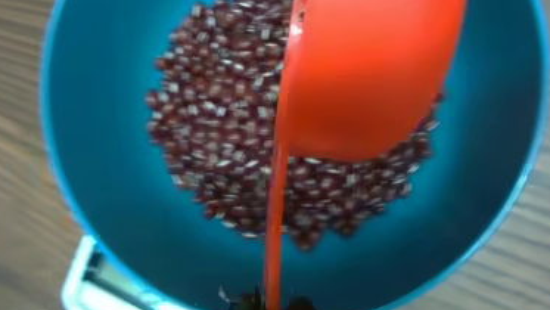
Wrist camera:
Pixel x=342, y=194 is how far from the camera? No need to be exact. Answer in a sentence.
I'd say 20 centimetres.
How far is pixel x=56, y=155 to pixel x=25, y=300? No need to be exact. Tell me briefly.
15 centimetres or so.
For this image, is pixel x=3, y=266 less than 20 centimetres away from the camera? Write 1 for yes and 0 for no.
0
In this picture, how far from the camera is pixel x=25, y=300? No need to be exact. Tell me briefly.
Around 27 centimetres.
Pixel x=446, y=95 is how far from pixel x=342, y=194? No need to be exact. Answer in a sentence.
The distance is about 6 centimetres.
